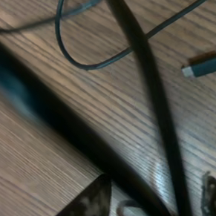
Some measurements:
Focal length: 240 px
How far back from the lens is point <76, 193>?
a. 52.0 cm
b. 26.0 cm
b
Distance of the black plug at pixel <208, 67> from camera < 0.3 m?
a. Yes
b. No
a
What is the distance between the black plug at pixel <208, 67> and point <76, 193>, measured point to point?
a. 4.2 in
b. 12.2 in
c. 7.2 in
c
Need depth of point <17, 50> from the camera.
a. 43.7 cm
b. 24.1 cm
b
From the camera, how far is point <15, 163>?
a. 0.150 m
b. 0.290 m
b
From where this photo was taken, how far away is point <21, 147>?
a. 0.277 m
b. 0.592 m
a
